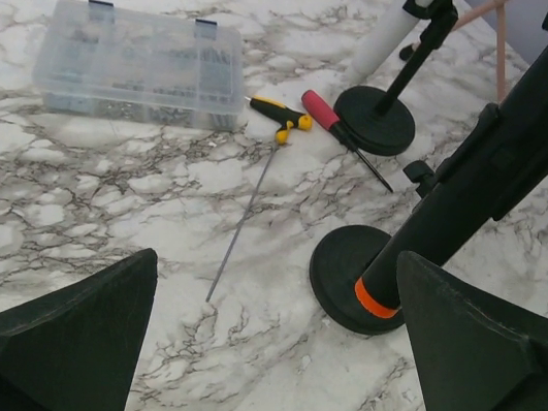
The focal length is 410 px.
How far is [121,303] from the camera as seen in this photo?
0.121 meters

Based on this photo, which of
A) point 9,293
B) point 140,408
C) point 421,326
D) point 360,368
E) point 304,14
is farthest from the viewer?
point 304,14

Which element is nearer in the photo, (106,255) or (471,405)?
(471,405)

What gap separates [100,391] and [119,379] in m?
0.011

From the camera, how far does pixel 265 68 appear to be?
0.540m

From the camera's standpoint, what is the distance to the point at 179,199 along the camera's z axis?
15.74 inches

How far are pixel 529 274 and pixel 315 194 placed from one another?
0.270m

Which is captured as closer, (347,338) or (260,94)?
(347,338)

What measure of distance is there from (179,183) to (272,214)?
9.9cm

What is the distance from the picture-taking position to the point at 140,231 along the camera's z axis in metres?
0.372

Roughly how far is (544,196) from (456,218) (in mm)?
412

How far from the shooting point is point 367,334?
36.2 cm

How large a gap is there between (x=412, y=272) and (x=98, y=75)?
0.384m

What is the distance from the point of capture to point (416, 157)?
1.690 feet

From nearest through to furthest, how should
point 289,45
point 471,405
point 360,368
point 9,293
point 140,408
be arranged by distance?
point 471,405 < point 140,408 < point 9,293 < point 360,368 < point 289,45

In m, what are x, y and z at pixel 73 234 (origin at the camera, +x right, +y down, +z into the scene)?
(-0.173, 0.025, 0.356)

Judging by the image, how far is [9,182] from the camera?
369 mm

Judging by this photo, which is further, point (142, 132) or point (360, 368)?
point (142, 132)

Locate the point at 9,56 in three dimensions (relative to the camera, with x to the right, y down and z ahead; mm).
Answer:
(-284, -161, 448)

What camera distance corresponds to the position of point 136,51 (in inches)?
17.27

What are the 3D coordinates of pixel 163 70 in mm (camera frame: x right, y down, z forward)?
(-116, -141, 431)

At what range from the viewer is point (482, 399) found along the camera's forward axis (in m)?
0.081

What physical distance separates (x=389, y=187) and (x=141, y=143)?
11.03 inches
